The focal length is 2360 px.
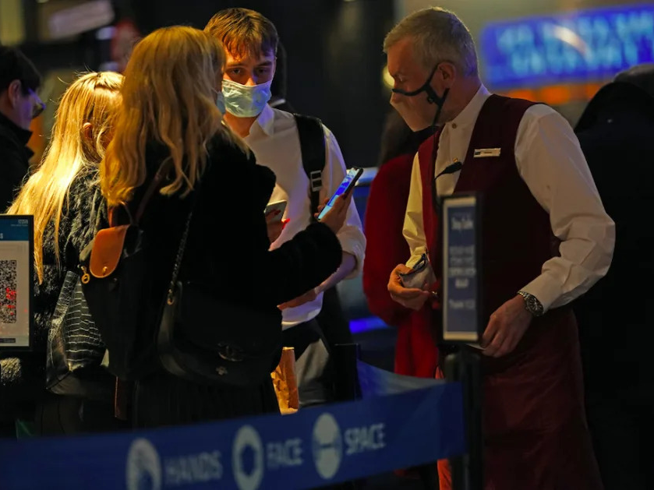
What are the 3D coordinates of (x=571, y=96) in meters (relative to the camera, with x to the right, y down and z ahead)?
(1.44, -0.87, 13.84)

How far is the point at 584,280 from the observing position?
6.05 metres

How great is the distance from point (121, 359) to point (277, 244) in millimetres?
2185

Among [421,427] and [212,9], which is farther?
[212,9]

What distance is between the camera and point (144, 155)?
5189 mm

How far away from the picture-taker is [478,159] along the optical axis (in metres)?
6.30

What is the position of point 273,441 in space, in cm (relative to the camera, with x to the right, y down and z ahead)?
(-11, 39, 466)

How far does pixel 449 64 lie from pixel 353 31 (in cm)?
896

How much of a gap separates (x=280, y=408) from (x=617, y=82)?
7.77 ft

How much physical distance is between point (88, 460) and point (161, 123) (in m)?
1.14

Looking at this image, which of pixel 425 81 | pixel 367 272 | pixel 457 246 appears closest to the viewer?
pixel 457 246

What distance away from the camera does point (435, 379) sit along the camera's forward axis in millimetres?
5548

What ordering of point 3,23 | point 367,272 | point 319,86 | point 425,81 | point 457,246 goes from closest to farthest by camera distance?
point 457,246 < point 425,81 < point 367,272 < point 3,23 < point 319,86

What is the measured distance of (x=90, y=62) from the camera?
1293cm

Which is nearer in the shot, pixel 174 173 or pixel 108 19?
pixel 174 173

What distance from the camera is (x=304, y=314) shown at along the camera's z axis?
7.32 metres

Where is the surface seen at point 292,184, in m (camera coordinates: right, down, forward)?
(-0.11, -0.19, 7.32)

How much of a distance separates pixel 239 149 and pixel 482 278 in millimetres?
667

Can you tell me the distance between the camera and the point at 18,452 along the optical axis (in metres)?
4.11

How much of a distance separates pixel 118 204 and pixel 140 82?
279 mm

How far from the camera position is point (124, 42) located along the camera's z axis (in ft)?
43.9

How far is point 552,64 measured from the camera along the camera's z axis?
14.0 m

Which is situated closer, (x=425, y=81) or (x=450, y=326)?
(x=450, y=326)
